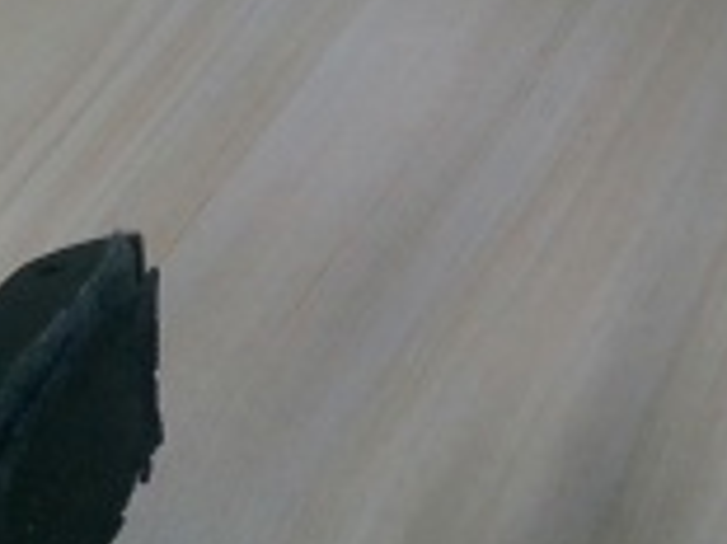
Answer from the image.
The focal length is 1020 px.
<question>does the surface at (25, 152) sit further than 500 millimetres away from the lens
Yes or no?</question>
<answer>No.</answer>
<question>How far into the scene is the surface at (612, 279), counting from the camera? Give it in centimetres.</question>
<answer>17.1 centimetres.</answer>
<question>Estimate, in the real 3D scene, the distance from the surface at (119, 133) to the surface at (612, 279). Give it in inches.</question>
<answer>3.7 inches.</answer>
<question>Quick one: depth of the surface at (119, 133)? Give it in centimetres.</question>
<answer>19.2 centimetres.</answer>
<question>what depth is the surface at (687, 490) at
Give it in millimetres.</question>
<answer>153 millimetres.</answer>
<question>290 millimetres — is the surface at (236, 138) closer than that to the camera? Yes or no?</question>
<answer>Yes.</answer>
